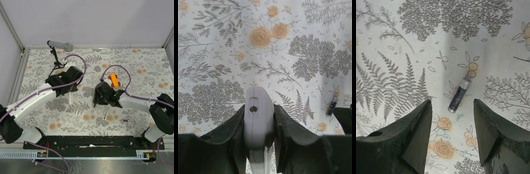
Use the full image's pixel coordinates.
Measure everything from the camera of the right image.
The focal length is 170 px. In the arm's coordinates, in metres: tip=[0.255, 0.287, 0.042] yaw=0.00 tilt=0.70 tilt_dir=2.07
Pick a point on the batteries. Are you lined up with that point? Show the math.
Batteries: pixel (459, 96)
Spot straight below the gripper: (465, 91)
Offset right in the image ≈ -0.006 m
Offset up in the image ≈ -0.006 m
Image right, in the arm's axes = (cos(yaw), sin(yaw)) = (cos(0.00), sin(0.00)) = (1.000, 0.000)
Image up, in the arm's axes = (-sin(yaw), cos(yaw)) = (0.000, 1.000)
Move = offset right × image right + offset up × image up = -0.006 × (1.000, 0.000) + (-0.006) × (0.000, 1.000) = (-0.006, -0.006) m
Target = tip + move = (0.255, 0.287) + (-0.006, -0.006) = (0.249, 0.281) m
Length of the move = √((-0.006)² + (-0.006)²) = 0.008 m
Lined up (within 0.02 m)? 0.008 < 0.02, so yes
